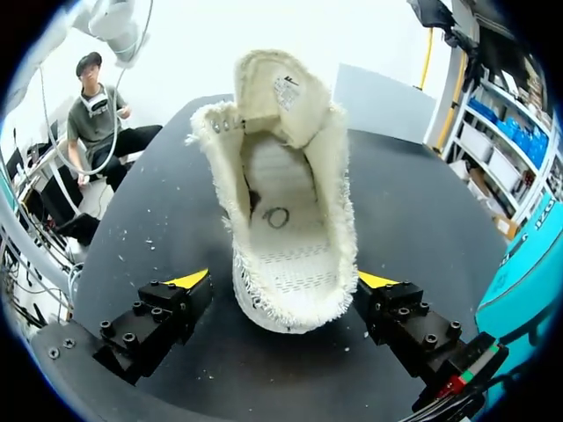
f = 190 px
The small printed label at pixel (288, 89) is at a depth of 13.0cm.
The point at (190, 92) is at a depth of 112.6cm.
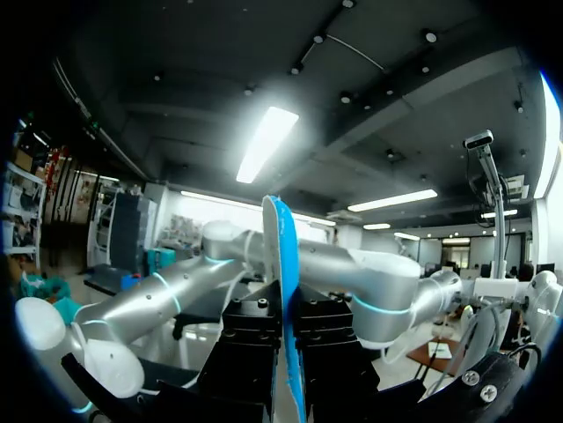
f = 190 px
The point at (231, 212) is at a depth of 504.2cm.
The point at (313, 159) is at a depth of 287.1cm.
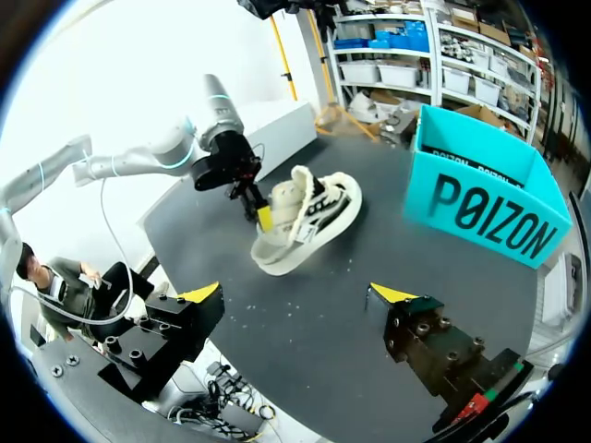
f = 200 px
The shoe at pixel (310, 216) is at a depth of 32.7cm.
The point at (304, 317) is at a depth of 28.1cm.
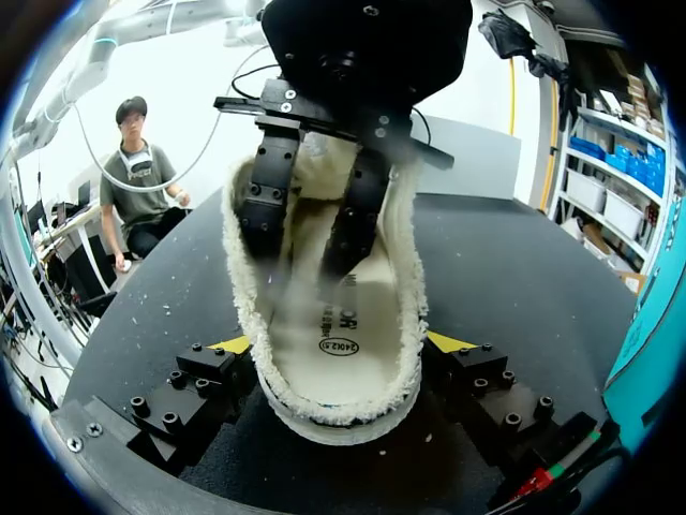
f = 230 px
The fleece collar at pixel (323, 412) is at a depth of 5.9cm.
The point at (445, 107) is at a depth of 123.6cm.
